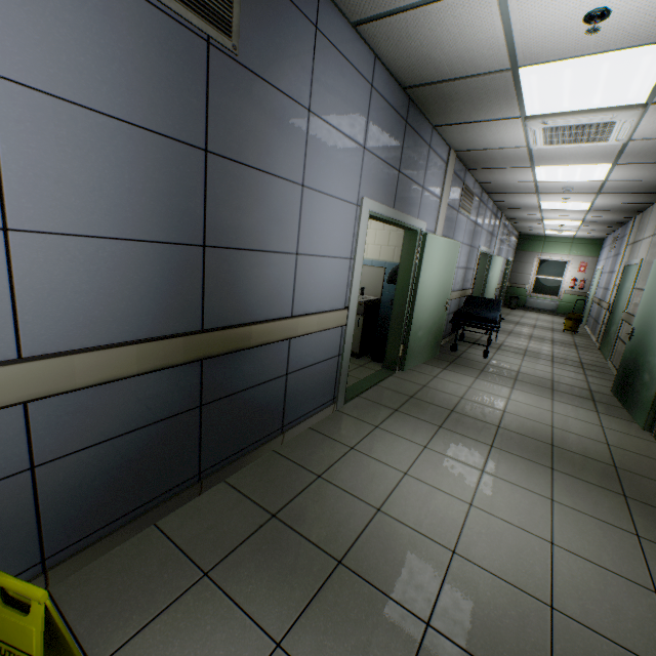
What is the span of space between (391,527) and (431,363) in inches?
150

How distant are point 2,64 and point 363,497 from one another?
109 inches

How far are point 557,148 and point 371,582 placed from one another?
17.3 feet

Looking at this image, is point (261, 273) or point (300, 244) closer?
point (261, 273)

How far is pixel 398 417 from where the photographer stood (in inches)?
140

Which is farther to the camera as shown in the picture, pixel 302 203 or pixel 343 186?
pixel 343 186

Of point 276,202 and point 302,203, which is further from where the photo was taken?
point 302,203

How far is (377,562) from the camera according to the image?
1.85m

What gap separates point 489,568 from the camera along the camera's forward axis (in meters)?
1.89

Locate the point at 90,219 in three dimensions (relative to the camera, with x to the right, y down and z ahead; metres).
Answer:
(-0.99, -0.45, 1.37)

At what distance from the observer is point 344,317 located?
321 cm

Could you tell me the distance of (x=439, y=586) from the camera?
5.75ft

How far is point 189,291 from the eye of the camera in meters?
1.82

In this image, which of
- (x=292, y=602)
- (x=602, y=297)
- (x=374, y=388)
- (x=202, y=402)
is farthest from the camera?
(x=602, y=297)

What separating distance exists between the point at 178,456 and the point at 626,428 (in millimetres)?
4888

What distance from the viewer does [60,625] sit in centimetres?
101

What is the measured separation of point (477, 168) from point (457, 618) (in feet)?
19.8

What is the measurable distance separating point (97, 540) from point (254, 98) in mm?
2541

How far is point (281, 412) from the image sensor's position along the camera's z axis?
2.78 meters

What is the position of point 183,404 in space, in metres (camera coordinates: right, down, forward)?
(-0.86, 0.45, 1.95)

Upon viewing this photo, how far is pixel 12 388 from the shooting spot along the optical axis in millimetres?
1237

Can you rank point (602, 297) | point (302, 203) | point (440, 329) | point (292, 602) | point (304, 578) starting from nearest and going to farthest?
point (292, 602)
point (304, 578)
point (302, 203)
point (440, 329)
point (602, 297)

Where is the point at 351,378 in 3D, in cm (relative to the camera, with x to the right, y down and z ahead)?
(32, 70, 451)
